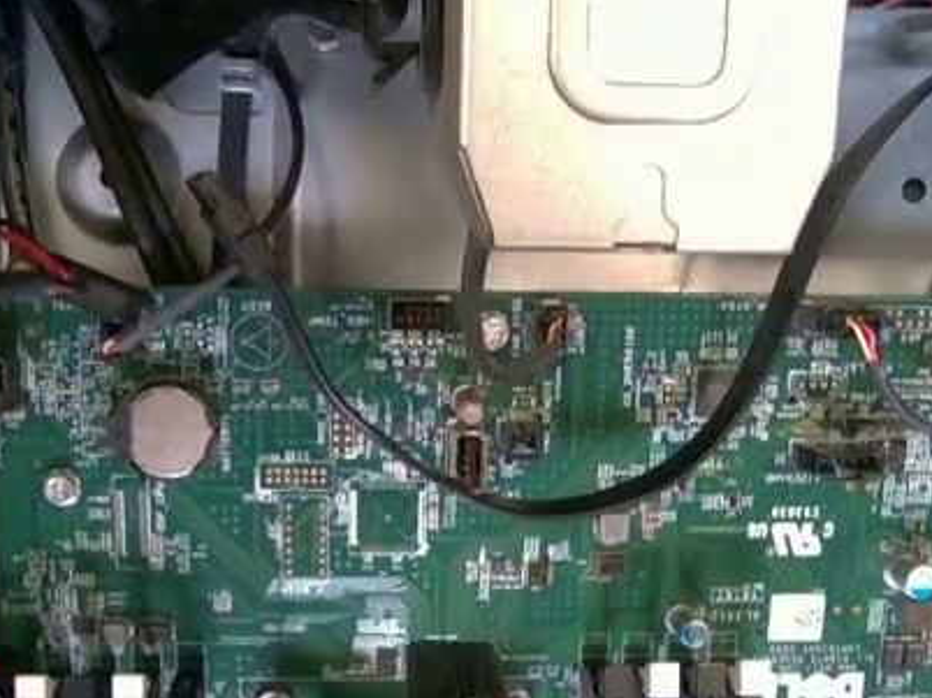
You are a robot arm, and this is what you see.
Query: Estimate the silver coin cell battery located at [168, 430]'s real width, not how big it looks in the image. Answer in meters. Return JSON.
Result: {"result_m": 0.021}
